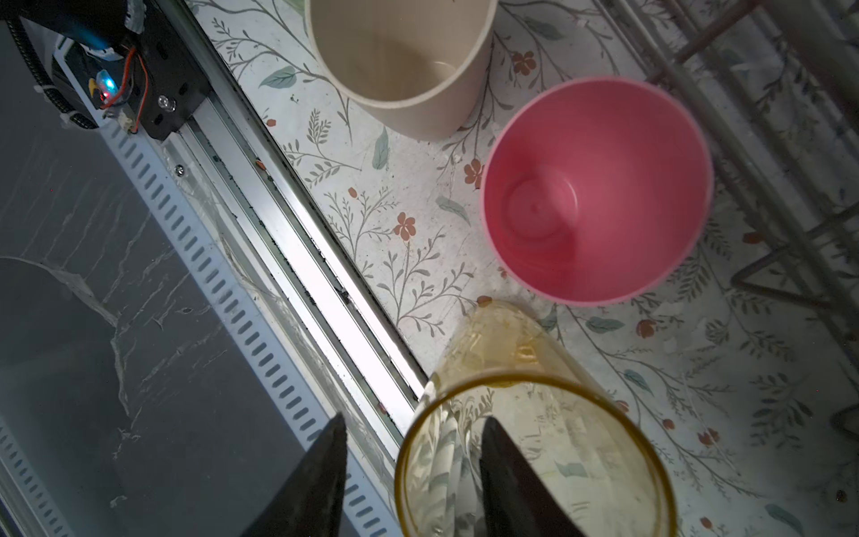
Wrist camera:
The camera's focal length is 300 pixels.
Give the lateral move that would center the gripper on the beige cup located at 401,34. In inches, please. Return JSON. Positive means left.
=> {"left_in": 0.4}
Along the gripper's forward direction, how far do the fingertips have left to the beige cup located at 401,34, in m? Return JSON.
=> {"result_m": 0.154}
